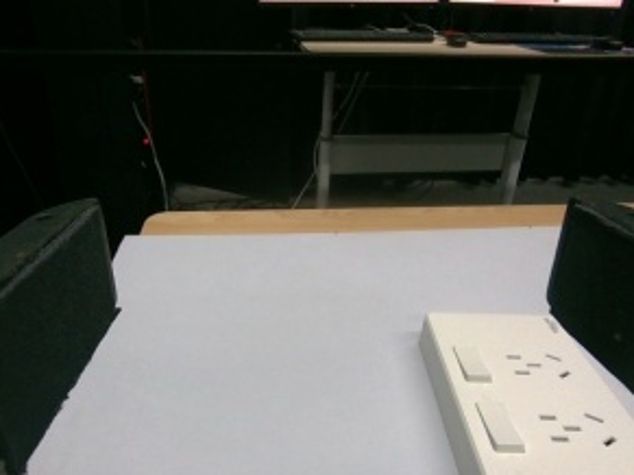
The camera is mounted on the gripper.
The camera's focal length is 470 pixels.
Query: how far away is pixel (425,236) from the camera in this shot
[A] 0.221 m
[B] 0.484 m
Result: B
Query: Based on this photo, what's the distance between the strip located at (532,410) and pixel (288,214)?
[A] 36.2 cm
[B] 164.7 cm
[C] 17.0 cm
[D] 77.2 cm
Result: A
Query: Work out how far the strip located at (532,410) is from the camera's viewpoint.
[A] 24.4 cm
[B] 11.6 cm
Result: A
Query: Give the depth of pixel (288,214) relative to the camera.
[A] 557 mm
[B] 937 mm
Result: A
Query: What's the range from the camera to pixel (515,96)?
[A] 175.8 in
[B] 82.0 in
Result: B
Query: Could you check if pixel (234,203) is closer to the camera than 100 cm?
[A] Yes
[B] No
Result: B
